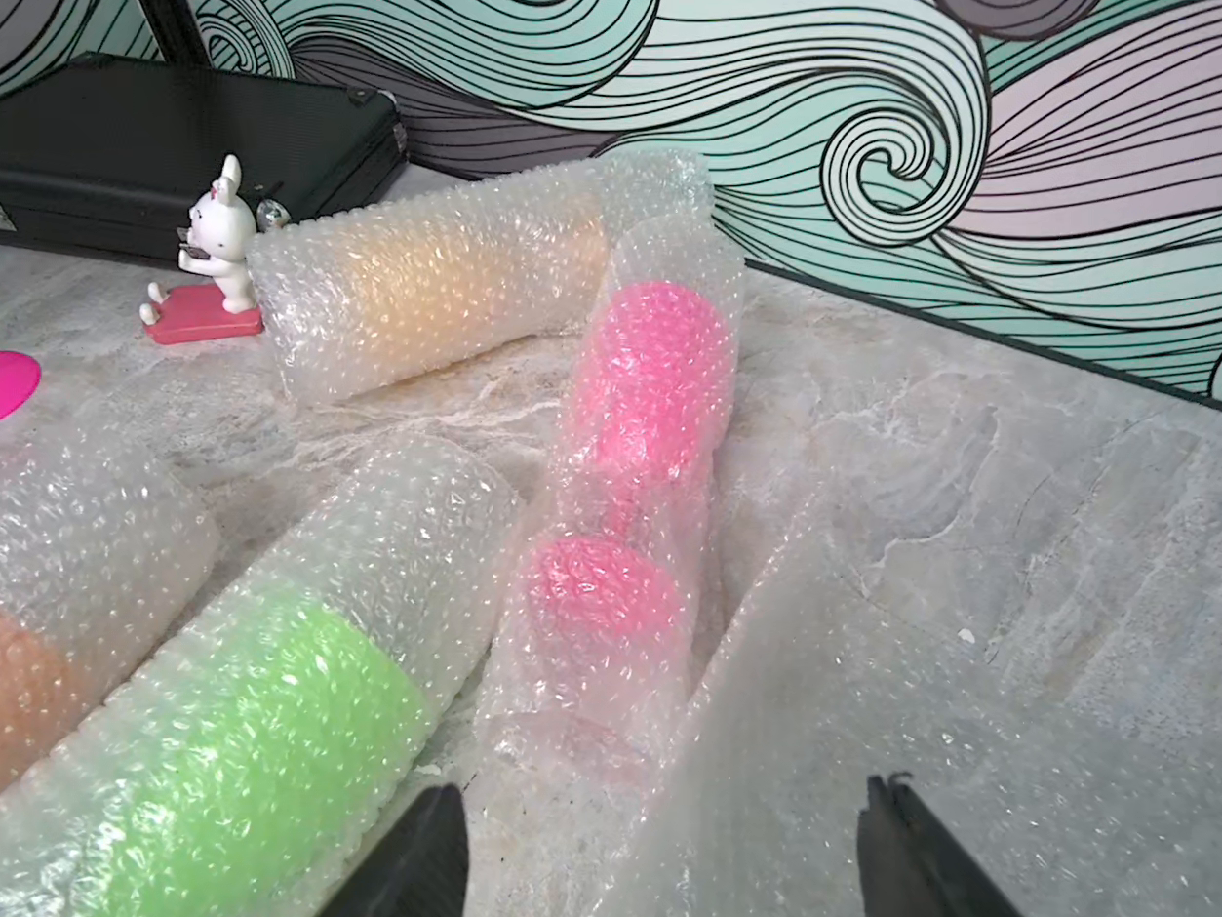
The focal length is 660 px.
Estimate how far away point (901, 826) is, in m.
0.084
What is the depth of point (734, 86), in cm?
50.9
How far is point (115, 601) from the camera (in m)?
0.275
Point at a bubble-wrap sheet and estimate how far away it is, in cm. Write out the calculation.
Pixel: (413, 285)
Endpoints: (266, 327), (711, 195)
Span in pixels = √((711 - 266)² + (327 - 195)²) = 464 px
True span ≈ 30.7 cm
Distance = focal length × true span / span in pixels = 660 × 30.7 / 464 = 43.7 cm
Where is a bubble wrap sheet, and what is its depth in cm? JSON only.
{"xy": [115, 902], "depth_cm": 18.8}
